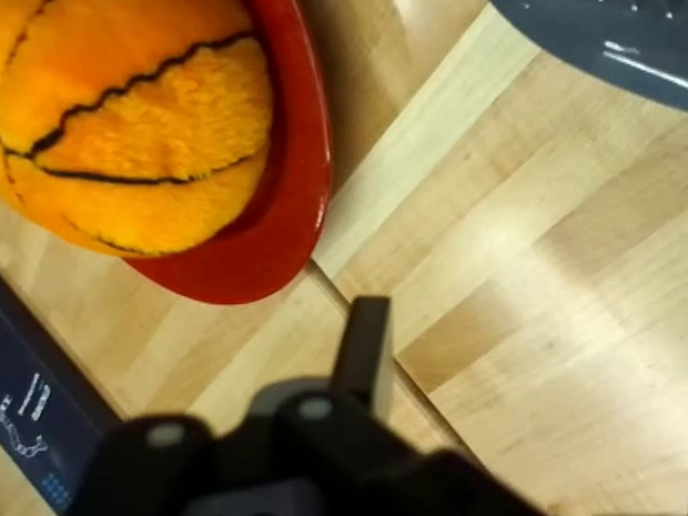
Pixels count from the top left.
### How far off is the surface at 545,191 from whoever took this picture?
roughly 311mm

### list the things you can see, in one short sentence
there's an orange plush ball, a red dish, a dark blue flat object with white markings, part of a dark grey object, a black gripper and a wooden surface.

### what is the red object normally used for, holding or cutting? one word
holding

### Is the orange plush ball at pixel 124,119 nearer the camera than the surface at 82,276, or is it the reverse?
the orange plush ball at pixel 124,119

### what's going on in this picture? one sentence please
a robot gripper is over a wooden surface where a fuzzy orange ball with black lines sits on a red dish, with dark objects at the edges of the view.

